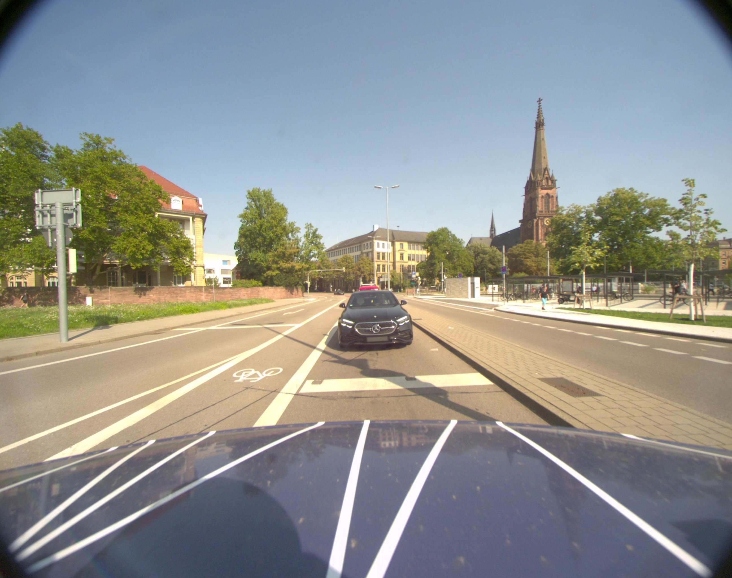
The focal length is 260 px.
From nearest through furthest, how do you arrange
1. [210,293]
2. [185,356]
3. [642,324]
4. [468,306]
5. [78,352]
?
[185,356] → [78,352] → [642,324] → [468,306] → [210,293]

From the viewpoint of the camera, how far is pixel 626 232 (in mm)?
48461

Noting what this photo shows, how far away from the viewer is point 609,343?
6.97m

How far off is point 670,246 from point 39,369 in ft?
72.4

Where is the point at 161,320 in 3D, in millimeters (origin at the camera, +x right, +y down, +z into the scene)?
(-12089, 1660, 15120)

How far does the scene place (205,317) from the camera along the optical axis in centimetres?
1649

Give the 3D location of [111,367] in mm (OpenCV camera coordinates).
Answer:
(-6222, 1851, 6255)

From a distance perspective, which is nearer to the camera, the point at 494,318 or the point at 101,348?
the point at 101,348

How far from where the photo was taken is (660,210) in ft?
149

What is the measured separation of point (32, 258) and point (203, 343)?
2878 centimetres

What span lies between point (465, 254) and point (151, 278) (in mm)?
75600

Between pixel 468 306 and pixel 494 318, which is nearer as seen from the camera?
pixel 494 318

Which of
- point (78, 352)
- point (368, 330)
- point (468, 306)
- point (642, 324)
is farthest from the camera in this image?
point (468, 306)

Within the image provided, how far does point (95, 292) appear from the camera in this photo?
96.0 feet

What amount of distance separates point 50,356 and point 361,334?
9.37 meters

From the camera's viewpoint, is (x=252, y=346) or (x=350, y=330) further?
(x=252, y=346)

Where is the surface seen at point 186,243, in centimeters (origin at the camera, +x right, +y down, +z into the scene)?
(-2537, -679, 3610)

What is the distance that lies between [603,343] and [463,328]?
3887 mm

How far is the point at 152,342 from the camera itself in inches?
376

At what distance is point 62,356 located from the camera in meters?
7.75

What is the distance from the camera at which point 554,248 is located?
2276 inches

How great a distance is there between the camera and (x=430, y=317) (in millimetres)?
12370

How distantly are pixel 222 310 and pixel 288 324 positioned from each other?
468 inches
